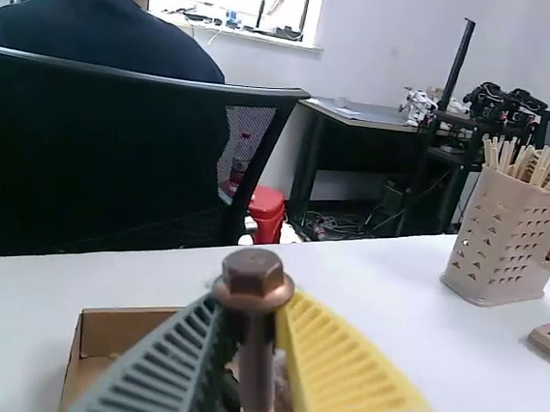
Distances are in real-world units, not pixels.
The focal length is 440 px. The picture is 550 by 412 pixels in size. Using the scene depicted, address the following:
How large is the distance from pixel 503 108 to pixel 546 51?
1173mm

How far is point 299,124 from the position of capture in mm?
2352

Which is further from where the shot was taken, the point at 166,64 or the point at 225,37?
the point at 225,37

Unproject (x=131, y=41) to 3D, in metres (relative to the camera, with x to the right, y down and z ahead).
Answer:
(-0.250, -0.287, 0.761)

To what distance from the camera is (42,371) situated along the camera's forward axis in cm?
33.4

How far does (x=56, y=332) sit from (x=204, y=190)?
43.9 cm

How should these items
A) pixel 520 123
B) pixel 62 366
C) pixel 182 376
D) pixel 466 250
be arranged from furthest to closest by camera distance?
pixel 520 123, pixel 466 250, pixel 62 366, pixel 182 376

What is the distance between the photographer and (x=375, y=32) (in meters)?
2.32

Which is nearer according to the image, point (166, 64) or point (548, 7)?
point (166, 64)

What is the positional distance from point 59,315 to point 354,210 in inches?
89.26

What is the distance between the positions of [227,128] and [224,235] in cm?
22.0

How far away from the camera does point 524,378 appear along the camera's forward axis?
0.42 m

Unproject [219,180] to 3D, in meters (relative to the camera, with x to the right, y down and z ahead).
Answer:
(-0.100, -0.046, 0.786)

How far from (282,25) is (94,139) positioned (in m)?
1.80

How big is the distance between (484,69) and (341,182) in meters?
1.07

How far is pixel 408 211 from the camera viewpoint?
2.04 meters

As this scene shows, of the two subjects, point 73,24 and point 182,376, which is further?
point 73,24

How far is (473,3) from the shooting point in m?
2.41

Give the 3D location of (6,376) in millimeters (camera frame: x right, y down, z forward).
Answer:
(-201, 128, 325)

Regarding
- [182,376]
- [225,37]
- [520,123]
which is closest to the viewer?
[182,376]

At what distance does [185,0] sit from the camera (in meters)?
2.06

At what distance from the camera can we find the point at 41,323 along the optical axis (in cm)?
38.6

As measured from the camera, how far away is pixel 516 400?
389 millimetres
